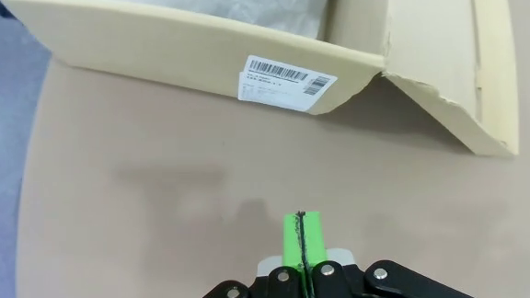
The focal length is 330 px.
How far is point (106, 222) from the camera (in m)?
0.224
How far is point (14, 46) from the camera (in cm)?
103.5
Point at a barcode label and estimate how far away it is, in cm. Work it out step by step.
Location: (287, 79)
Edges: (239, 75), (323, 96)
Size in pixels = sqrt((323 - 239)^2 + (96 - 75)^2) = 87 px
Actual size: about 5.3 cm
Distance from the camera = focal length * actual size / size in pixels = 330 * 5.3 / 87 = 20.1 cm
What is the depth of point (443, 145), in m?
0.295
